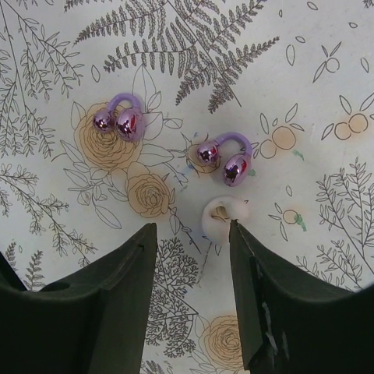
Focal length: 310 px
the floral cloth at (351, 94) offset left or right of the jaws: Right by 7.8 centimeters.
end effector approach distance the floral cloth at (351, 94): 5.2 centimeters.
